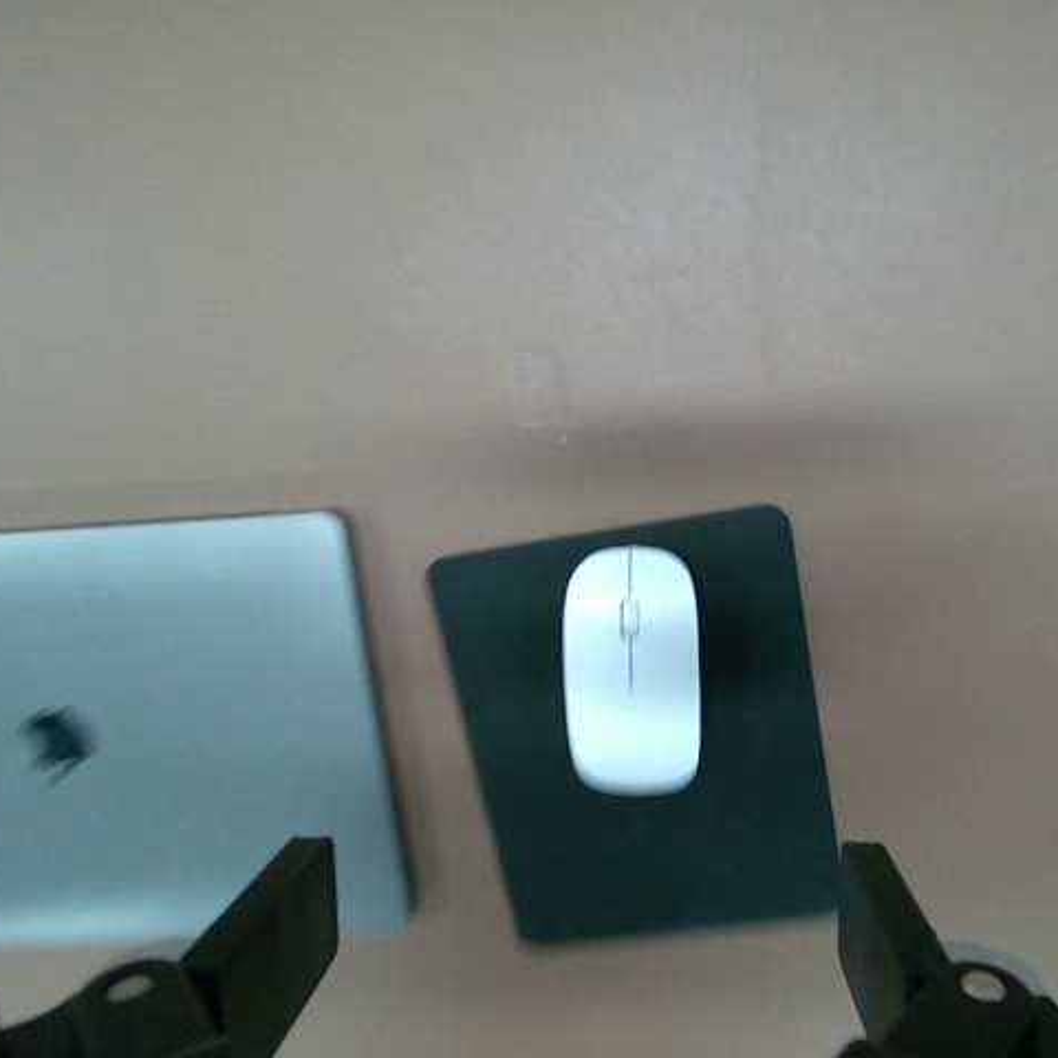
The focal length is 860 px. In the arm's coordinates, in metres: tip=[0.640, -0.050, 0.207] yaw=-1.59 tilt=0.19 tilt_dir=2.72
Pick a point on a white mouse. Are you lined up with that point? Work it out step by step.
White mouse: pixel (629, 605)
Spot straight below the gripper: (656, 555)
Offset right in the picture: about -0.011 m
Offset up in the picture: about -0.018 m
Picture right, in the arm's axes = (cos(yaw), sin(yaw)) = (cos(-1.59), sin(-1.59)) = (-0.019, -1.000)
Picture up, in the arm's axes = (-sin(yaw), cos(yaw)) = (1.000, -0.019)
Move = offset right * picture right + offset up * picture up = -0.011 * (-0.019, -1.000) + (-0.018) * (1.000, -0.019) = (-0.018, 0.011) m
New position = tip + move = (0.640, -0.050) + (-0.018, 0.011) = (0.622, -0.039) m
Length of the move = sqrt((-0.018)^2 + 0.011^2) = 0.021 m
Lined up (within 0.02 m)? 0.021 >= 0.02, so no
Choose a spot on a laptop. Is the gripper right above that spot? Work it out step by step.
Laptop: pixel (155, 704)
Spot straight below the gripper: (656, 555)
Offset right in the picture: about -0.233 m
Offset up in the picture: about -0.069 m
Picture right, in the arm's axes = (cos(yaw), sin(yaw)) = (cos(-1.59), sin(-1.59)) = (-0.019, -1.000)
Picture up, in the arm's axes = (-sin(yaw), cos(yaw)) = (1.000, -0.019)
Move = offset right * picture right + offset up * picture up = -0.233 * (-0.019, -1.000) + (-0.069) * (1.000, -0.019) = (-0.065, 0.234) m
New position = tip + move = (0.640, -0.050) + (-0.065, 0.234) = (0.575, 0.184) m
Length of the move = sqrt((-0.065)^2 + 0.234^2) = 0.243 m
Lined up (within 0.02 m)? 0.243 >= 0.02, so no
